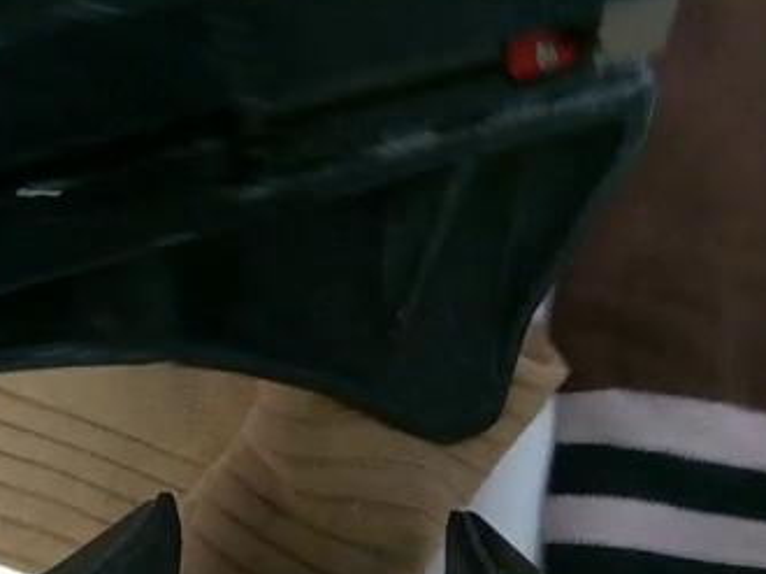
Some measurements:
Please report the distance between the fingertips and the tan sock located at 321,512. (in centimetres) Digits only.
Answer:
0.6
